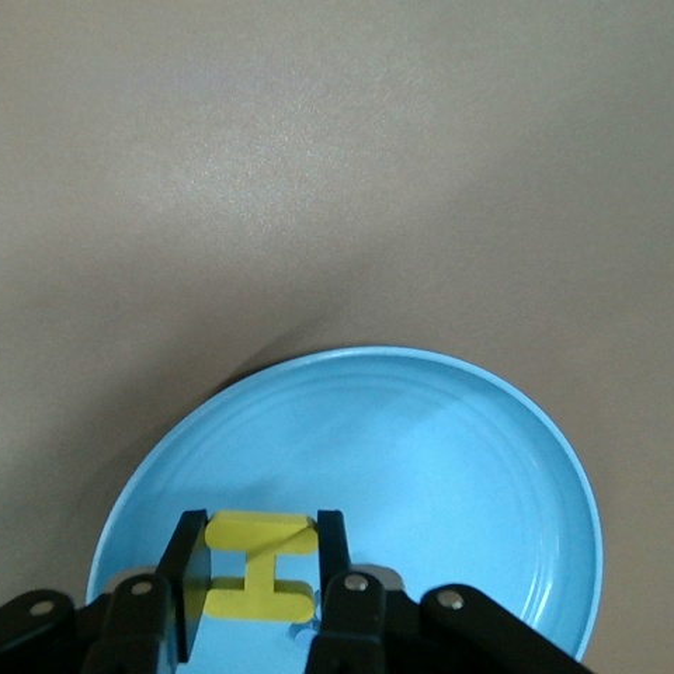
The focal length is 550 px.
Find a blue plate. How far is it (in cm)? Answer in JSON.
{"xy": [455, 483], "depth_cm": 22.2}
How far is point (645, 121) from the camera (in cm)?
21.7
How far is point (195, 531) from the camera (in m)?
0.14
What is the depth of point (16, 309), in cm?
19.3
